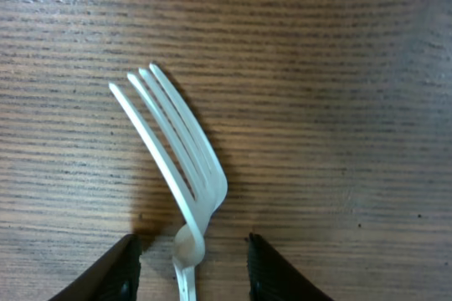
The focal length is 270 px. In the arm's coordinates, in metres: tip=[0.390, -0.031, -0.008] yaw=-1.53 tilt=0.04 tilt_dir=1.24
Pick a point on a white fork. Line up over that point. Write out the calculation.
White fork: at (199, 204)
Going straight down, the gripper lands at: (192, 247)
Error right in the image ≈ 0.002 m
Error up in the image ≈ 0.020 m
Image right, in the arm's axes = (cos(yaw), sin(yaw)) = (cos(-1.53), sin(-1.53)) = (0.041, -0.999)
Image up, in the arm's axes = (-sin(yaw), cos(yaw)) = (0.999, 0.041)
Move = error right × image right + error up × image up = 0.002 × (0.041, -0.999) + 0.020 × (0.999, 0.041) = (0.020, -0.001) m
New position = tip + move = (0.390, -0.031) + (0.020, -0.001) = (0.410, -0.032) m
Length of the move = √(0.020² + (-0.001)²) = 0.02002 m
Lined up to begin with (within 0.02 m)? 0.02002 ≥ 0.02, so no
